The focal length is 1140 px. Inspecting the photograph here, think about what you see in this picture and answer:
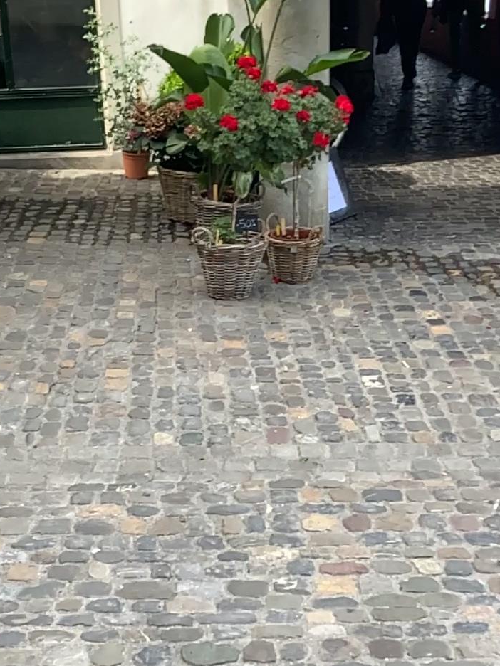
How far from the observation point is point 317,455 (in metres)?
3.83

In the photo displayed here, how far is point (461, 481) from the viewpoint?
143 inches

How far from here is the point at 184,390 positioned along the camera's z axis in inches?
173

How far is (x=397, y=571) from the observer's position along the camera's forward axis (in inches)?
121

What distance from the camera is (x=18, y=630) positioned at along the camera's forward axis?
2.76 m

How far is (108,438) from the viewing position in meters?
3.94
